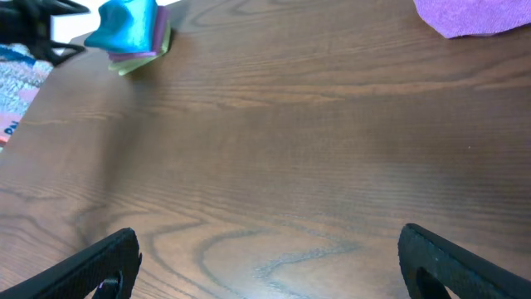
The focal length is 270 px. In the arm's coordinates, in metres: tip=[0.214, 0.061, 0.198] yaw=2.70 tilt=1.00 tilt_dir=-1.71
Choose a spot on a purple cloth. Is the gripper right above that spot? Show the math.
Purple cloth: pixel (460, 17)
Going straight down, the gripper lands at: (355, 278)
Error right in the image ~ 0.160 m
Error up in the image ~ 0.260 m
Image right, in the arm's axes = (cos(yaw), sin(yaw)) = (cos(2.70), sin(2.70)) = (-0.904, 0.427)
Image up, in the arm's axes = (-sin(yaw), cos(yaw)) = (-0.427, -0.904)
Move = error right * image right + error up * image up = 0.160 * (-0.904, 0.427) + 0.260 * (-0.427, -0.904) = (-0.256, -0.167) m
New position = tip + move = (0.214, 0.061) + (-0.256, -0.167) = (-0.042, -0.106) m
Length of the move = sqrt((-0.256)**2 + (-0.167)**2) = 0.306 m
Lined up (within 0.02 m)? 0.306 >= 0.02, so no
